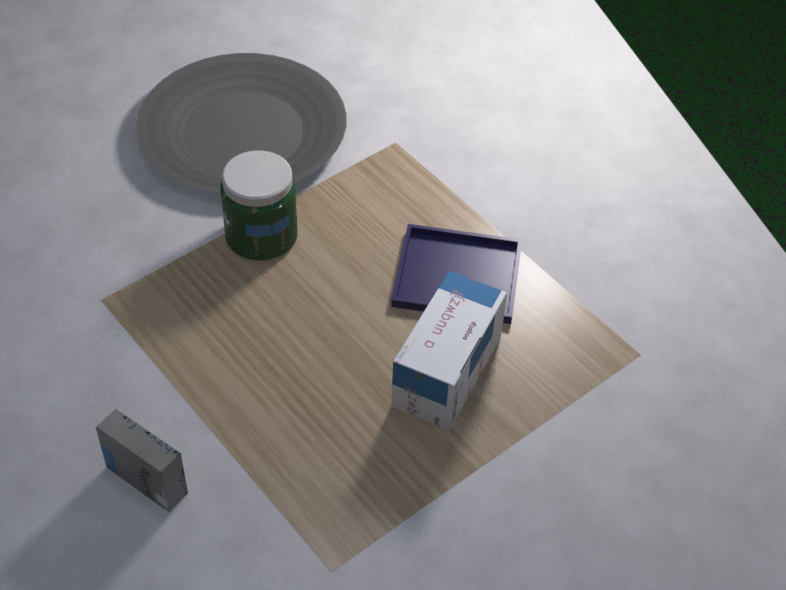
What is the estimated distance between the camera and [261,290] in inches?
54.53

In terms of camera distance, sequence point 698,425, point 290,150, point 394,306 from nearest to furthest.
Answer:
1. point 698,425
2. point 394,306
3. point 290,150

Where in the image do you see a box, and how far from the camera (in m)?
(447, 349), 1.241 m

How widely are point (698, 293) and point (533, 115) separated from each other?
33.2 cm

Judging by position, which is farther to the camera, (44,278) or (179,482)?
(44,278)

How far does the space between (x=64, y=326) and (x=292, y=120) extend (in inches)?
15.80

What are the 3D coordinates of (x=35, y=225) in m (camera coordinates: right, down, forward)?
(-0.409, -0.079, 1.439)

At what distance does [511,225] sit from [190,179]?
37.8 cm

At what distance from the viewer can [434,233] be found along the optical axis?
143.7 centimetres

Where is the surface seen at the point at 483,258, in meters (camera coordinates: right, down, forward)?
(0.102, -0.041, 1.420)

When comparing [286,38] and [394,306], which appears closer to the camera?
[394,306]

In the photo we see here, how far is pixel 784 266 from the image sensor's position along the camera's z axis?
1429 millimetres

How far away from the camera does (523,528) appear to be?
3.944 feet

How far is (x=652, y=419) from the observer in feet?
4.227

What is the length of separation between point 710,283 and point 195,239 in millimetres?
583

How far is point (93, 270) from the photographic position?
1397 mm

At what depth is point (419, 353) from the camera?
1237 millimetres

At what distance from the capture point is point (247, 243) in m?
1.387
